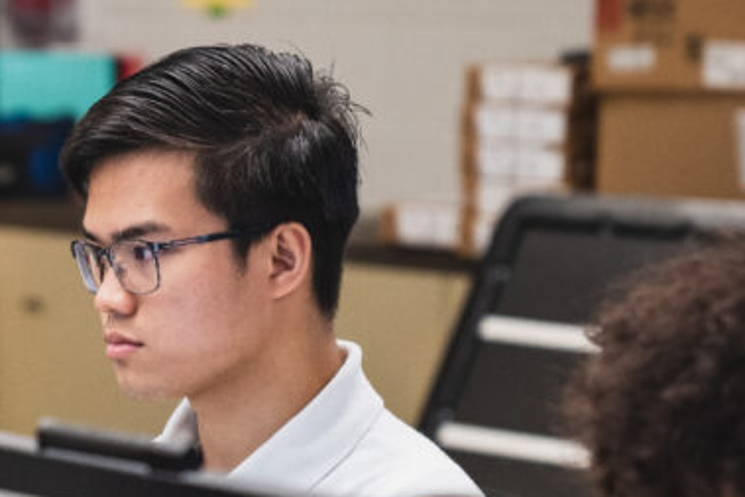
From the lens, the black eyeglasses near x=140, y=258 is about 2.62 metres away.
